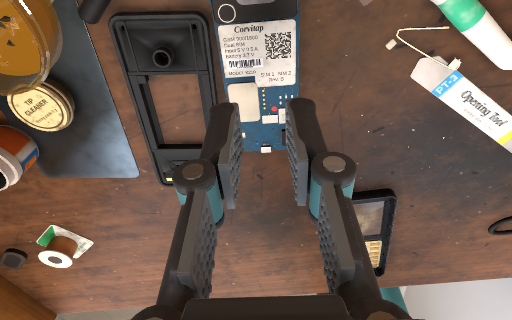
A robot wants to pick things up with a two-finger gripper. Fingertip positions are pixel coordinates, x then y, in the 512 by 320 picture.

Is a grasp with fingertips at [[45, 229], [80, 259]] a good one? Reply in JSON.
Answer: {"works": true}

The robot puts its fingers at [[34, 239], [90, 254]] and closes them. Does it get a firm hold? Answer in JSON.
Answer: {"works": true}

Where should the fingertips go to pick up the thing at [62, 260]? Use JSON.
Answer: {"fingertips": [[38, 245], [89, 245]]}

